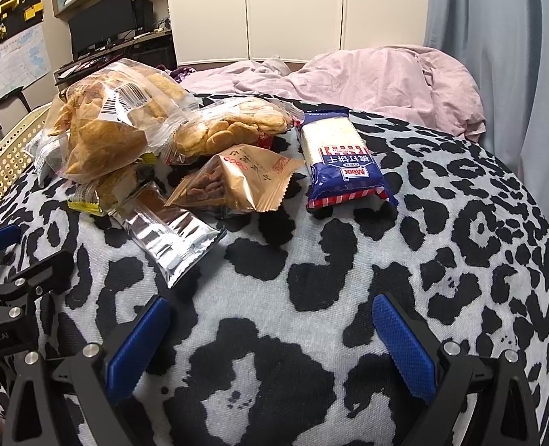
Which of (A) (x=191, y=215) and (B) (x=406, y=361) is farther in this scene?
(A) (x=191, y=215)

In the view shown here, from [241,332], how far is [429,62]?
109.9cm

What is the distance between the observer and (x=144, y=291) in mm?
118

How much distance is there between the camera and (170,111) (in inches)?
5.19

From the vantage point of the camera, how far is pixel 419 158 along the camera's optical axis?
0.657 feet

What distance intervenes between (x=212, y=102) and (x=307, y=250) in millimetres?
224

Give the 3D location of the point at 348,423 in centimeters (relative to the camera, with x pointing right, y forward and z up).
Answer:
(3.2, 7.6, -8.5)

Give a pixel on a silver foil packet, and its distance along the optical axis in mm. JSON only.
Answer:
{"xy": [171, 238], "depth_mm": 126}

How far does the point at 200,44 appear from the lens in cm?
104.2

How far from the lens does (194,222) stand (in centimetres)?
13.2

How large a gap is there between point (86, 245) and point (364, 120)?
0.937 feet

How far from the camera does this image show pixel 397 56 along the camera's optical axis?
1.954ft

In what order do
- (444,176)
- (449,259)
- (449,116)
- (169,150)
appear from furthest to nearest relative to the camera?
1. (449,116)
2. (444,176)
3. (169,150)
4. (449,259)

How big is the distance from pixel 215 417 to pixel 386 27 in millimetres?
1303

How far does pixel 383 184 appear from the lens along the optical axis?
0.147 m

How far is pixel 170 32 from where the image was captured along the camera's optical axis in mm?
1036

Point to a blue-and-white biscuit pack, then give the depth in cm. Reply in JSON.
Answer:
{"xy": [343, 161], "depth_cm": 15.7}

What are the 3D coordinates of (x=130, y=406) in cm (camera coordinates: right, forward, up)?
(-6.7, 7.7, -8.5)

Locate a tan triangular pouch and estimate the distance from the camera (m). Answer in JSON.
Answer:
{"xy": [240, 181], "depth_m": 0.128}

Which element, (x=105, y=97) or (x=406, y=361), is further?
(x=105, y=97)
